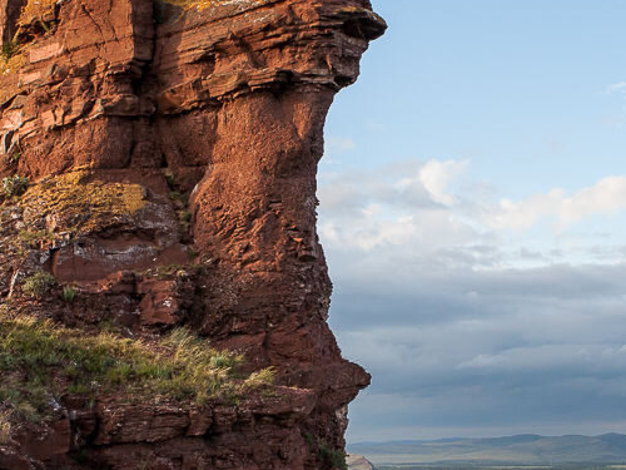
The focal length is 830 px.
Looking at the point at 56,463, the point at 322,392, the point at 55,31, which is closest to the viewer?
the point at 56,463

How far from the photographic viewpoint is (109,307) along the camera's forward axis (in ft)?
54.6

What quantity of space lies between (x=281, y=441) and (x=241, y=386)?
1.15 m

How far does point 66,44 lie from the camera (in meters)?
19.5

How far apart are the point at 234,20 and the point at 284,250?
510 centimetres

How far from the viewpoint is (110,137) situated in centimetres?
1870

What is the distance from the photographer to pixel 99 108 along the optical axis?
1864cm

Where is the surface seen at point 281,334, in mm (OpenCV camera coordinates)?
(-665, 1976, 16708)

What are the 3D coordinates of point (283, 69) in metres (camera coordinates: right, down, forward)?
(-0.63, -3.45, 17.12)

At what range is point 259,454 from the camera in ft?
45.4

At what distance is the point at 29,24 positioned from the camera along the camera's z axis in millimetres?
20407

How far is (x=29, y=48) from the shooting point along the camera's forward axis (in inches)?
794

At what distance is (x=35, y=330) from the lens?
585 inches

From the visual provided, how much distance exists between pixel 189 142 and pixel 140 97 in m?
1.60

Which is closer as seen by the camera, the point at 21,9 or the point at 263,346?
the point at 263,346

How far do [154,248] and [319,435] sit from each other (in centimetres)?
518

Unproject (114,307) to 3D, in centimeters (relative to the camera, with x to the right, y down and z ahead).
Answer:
(-405, 146, 1668)

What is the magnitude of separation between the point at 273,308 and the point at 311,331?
2.90 ft

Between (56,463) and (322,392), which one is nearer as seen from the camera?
(56,463)

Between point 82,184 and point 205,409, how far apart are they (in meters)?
7.11

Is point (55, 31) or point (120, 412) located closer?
point (120, 412)

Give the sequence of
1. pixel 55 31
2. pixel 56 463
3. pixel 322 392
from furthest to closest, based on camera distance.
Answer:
1. pixel 55 31
2. pixel 322 392
3. pixel 56 463

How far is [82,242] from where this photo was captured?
1728 cm
